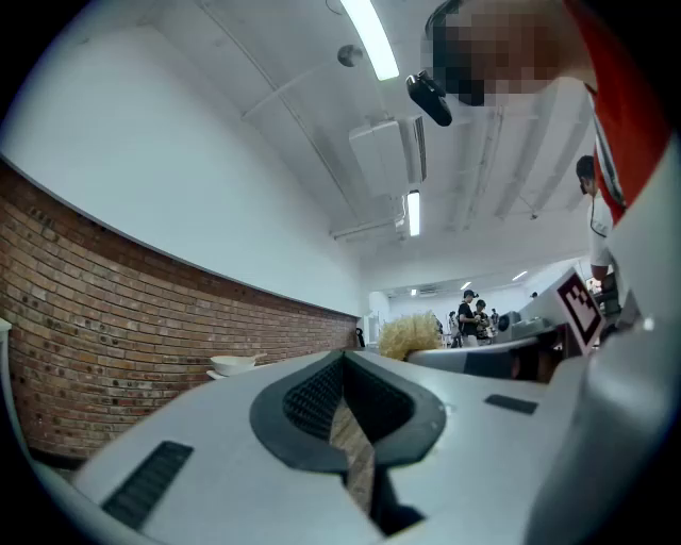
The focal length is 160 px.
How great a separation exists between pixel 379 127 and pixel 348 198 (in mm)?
1411

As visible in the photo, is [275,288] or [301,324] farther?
[301,324]

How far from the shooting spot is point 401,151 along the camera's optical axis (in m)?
1.444

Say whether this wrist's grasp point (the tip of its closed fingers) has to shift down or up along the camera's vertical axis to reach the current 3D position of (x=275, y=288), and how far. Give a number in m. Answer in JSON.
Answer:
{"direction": "down", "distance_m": 0.106}

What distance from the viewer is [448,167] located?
2.139 metres

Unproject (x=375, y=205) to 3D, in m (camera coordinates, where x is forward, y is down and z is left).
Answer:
(2.944, -1.302, -0.672)

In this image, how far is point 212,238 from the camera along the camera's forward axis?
3.212 feet

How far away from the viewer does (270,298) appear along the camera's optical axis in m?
1.621

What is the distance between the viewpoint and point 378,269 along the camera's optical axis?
4220 millimetres

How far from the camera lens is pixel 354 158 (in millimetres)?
2050

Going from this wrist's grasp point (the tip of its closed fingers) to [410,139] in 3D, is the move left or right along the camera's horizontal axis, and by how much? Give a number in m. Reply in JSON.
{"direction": "right", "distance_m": 0.757}

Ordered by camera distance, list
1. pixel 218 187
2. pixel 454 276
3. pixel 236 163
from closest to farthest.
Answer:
pixel 218 187
pixel 236 163
pixel 454 276

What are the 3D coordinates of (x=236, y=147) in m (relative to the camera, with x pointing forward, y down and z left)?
(1.160, -1.220, 1.004)

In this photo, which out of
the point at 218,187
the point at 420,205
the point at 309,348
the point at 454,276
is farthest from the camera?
the point at 454,276

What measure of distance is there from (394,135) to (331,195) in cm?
143.3

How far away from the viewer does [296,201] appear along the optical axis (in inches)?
80.79

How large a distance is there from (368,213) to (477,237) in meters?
3.045

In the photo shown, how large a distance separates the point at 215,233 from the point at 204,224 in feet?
0.348

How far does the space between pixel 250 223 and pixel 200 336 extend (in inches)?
40.69

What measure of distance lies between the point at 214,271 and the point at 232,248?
9.75 inches

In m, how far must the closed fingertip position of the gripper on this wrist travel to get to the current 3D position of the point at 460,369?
0.075

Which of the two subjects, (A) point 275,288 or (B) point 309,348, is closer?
(A) point 275,288

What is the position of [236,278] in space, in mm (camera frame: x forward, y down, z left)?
(1144, 43, 819)

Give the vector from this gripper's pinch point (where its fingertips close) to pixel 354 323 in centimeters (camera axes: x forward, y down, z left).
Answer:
(374.2, 118.5, -34.9)

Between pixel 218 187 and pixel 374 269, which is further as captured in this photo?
pixel 374 269

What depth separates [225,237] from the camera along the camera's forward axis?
108.2 cm

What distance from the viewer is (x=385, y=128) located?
1229 millimetres
